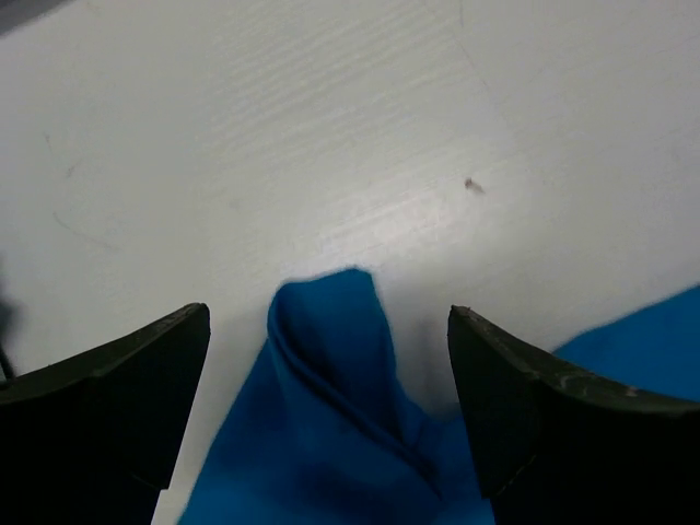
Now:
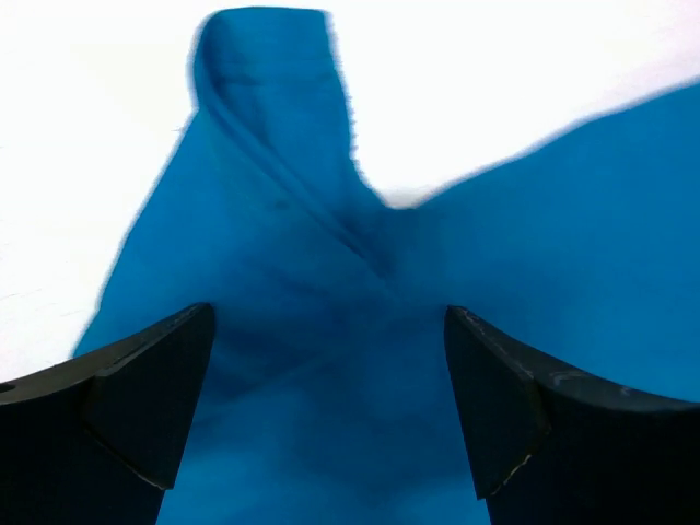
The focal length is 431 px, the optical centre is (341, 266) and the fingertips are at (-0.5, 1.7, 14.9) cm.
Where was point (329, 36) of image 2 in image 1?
[376, 290]
